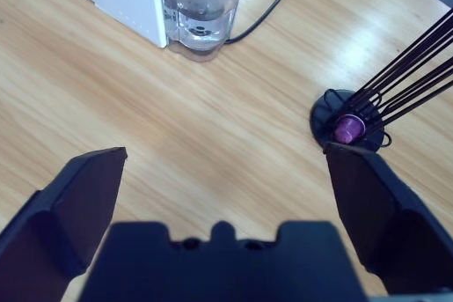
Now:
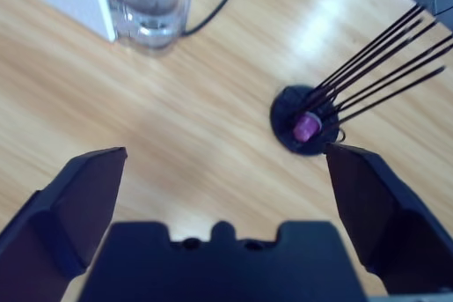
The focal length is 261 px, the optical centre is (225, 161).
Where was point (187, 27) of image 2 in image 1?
[231, 36]
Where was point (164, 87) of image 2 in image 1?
[208, 90]
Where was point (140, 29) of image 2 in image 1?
[189, 35]
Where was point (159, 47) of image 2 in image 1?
[205, 53]
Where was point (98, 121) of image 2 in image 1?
[146, 118]
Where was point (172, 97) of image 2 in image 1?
[215, 99]
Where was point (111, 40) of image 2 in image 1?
[162, 46]
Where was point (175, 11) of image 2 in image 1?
[221, 18]
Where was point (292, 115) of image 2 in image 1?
[333, 118]
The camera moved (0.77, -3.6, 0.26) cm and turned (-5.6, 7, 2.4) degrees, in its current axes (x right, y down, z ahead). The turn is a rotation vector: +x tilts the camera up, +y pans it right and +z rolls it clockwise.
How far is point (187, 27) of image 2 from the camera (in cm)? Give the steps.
Match in image 1: (231, 36)
Lens distortion: small
Without the rotation = (231, 36) rotated by (5.6, -7, -2.4) degrees = (192, 3)
Parallax in y = 3 - 27 = -24 px
Pixels from centre = 3 - 161 = -158 px
Depth = (focal length * move down - pixels from centre * move ahead) / parallax = (261 * (-3.6) - (-158) * 0.26) / (-24) = (-939.6 - (-41.08)) / (-24) = -898.52 / (-24) = 37.4 cm
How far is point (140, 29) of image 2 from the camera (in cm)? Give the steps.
Match in image 1: (189, 35)
Lens distortion: small
Without the rotation = (189, 35) rotated by (5.6, -7, -2.4) degrees = (146, 0)
Parallax in y = 0 - 29 = -29 px
Pixels from centre = 0 - 161 = -161 px
Depth = (focal length * move down - pixels from centre * move ahead) / parallax = (261 * (-3.6) - (-161) * 0.26) / (-29) = (-939.6 - (-41.86)) / (-29) = -897.74 / (-29) = 31.0 cm
